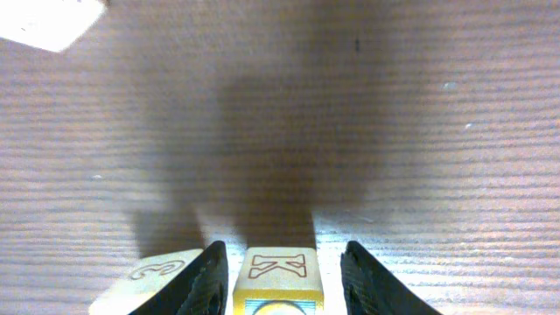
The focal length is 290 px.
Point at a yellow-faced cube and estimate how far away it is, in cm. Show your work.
Location: (278, 287)
Endpoints: (237, 281), (320, 281)
Apparent size = 320 - 237 = 83 px
Physical size ≈ 2.7 cm
Distance = focal length * physical size / apparent size = 290 * 2.7 / 83 = 9.4 cm
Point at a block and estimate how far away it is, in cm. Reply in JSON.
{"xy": [44, 24], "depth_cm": 9.7}
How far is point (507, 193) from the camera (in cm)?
11.2
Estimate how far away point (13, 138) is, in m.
0.117
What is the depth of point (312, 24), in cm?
10.7
